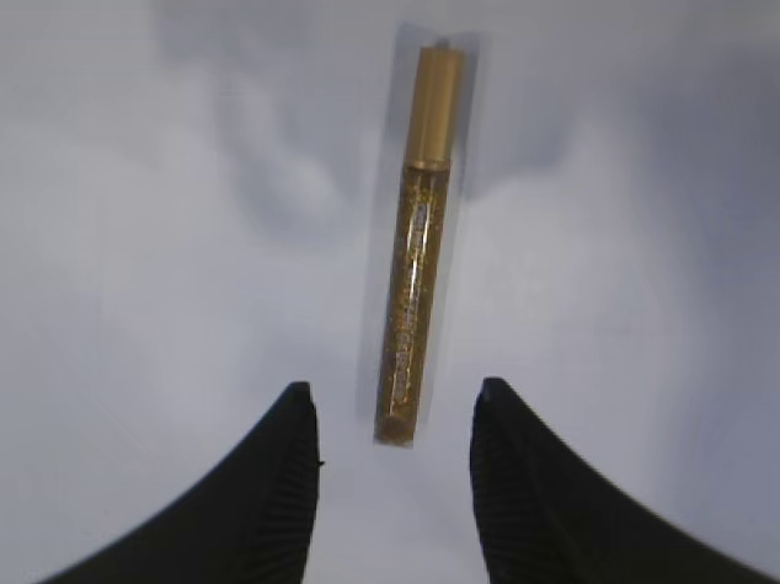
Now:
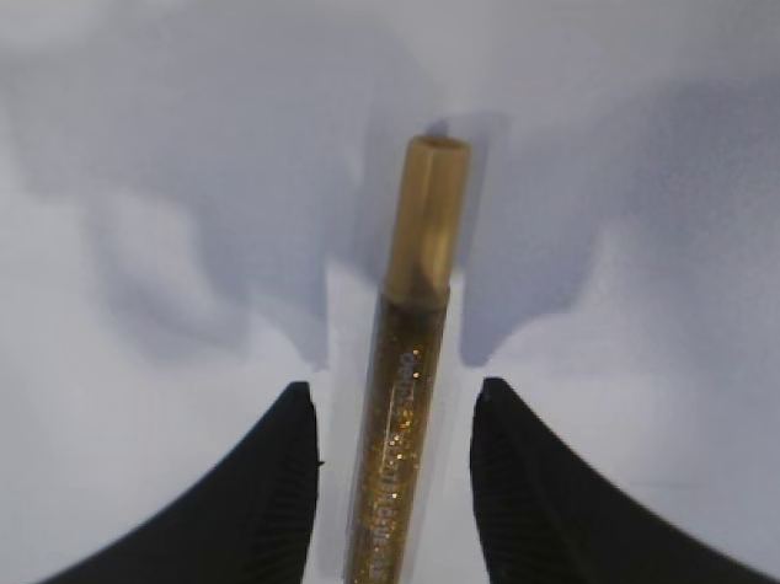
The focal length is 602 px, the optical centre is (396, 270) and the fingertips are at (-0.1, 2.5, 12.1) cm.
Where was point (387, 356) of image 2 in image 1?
[406, 208]
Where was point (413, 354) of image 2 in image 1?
[425, 205]
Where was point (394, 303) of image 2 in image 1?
[411, 166]
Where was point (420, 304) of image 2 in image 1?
[430, 167]
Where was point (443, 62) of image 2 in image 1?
out of view
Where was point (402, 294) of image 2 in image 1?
[417, 159]
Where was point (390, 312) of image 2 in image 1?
[408, 174]
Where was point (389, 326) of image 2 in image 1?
[407, 183]
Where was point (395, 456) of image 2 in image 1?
[412, 289]
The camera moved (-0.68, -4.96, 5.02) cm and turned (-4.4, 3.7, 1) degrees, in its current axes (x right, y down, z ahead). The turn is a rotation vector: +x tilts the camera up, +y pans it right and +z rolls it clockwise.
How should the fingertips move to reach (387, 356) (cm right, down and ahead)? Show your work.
Same point in image 1: (406, 208)
Lens distortion: small
With the camera's turn undone = (406, 208) rotated by (4.4, -3.7, -1) degrees = (365, 161)
Shift in y = 161 - 356 = -195 px
Pixels from centre = 161 - 270 = -109 px
Depth = (focal length * move down - pixels from centre * move ahead) / shift = (602 * (-4.96) - (-109) * 5.02) / (-195) = (-2985.92 - (-547.18)) / (-195) = -2438.74 / (-195) = 12.5 cm
Right of the camera = (x - centre x) * depth / focal length = (387 - 396) * 12.5 / 602 = -0.2 cm
Down from the camera = (y - centre y) * depth / focal length = (356 - 270) * 12.5 / 602 = 1.8 cm
From the fingertips = (right, down, depth) - fingertips = (-0.2, 1.8, 12.5) - (-0.1, 2.5, 12.1) = (-0.1, -0.7, 0.4) cm
Between the fingers? maybe
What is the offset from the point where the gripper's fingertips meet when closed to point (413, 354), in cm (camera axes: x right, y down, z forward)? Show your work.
Same point in image 1: (425, 205)
Lens distortion: small
With the camera's turn undone = (425, 205) rotated by (4.4, -3.7, -1) degrees = (385, 158)
Shift in y = 158 - 354 = -196 px
Pixels from centre = 158 - 270 = -112 px
Depth = (focal length * move down - pixels from centre * move ahead) / shift = (602 * (-4.96) - (-112) * 5.02) / (-196) = (-2985.92 - (-562.24)) / (-196) = -2423.68 / (-196) = 12.4 cm
Right of the camera = (x - centre x) * depth / focal length = (413 - 396) * 12.4 / 602 = 0.4 cm
Down from the camera = (y - centre y) * depth / focal length = (354 - 270) * 12.4 / 602 = 1.7 cm
From the fingertips = (right, down, depth) - fingertips = (0.4, 1.7, 12.4) - (-0.1, 2.5, 12.1) = (0.5, -0.8, 0.3) cm
Between the fingers? maybe
